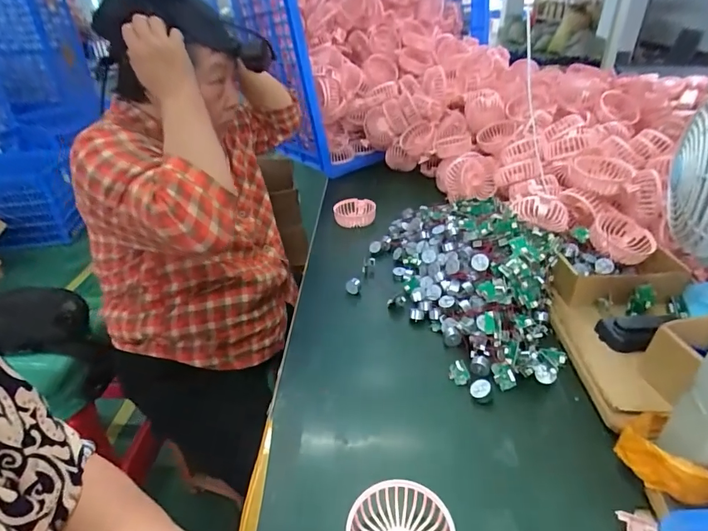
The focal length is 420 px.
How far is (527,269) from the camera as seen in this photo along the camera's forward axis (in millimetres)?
582

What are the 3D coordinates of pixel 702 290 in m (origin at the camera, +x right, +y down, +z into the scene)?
(0.483, 0.034, 0.584)

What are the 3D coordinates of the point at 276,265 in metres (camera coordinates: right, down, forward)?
(-0.162, -0.001, 0.880)

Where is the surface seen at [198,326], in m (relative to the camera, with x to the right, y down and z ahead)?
(-0.276, 0.108, 0.746)

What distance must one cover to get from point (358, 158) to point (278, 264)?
18.13 inches

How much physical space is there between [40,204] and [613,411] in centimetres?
261.5

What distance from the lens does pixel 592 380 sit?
48.5 centimetres

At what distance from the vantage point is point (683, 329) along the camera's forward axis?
1.528 ft

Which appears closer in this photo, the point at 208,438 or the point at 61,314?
the point at 61,314

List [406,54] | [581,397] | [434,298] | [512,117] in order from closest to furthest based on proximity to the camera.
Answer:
[581,397] → [434,298] → [512,117] → [406,54]

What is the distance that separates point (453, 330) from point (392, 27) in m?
1.015

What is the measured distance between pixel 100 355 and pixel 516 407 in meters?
0.888

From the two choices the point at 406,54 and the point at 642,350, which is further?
the point at 406,54

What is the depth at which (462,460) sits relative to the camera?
445 mm

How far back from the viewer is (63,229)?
2.209 meters

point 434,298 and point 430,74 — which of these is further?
point 430,74

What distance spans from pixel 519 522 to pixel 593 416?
0.156m

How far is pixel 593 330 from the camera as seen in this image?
1.820 ft

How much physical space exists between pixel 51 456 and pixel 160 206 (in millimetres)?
332

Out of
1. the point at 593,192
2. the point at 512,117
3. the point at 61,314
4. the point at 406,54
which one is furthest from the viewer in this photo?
the point at 406,54

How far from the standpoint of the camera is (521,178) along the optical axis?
0.796 m

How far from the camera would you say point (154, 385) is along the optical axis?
0.998 metres

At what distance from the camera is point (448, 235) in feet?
2.300
